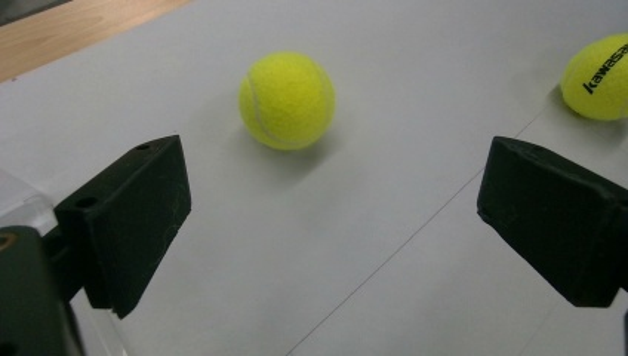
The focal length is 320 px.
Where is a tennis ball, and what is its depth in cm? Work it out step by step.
Pixel: (286, 88)
Edges: (286, 52), (286, 149)
Size in pixels = 149 - 52 = 97 px
True size ≈ 6.2 cm
Depth = focal length · true size / size in pixels = 320 · 6.2 / 97 = 20.5 cm
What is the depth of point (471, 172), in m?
0.25
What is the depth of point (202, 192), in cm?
22.5
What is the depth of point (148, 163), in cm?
7.6
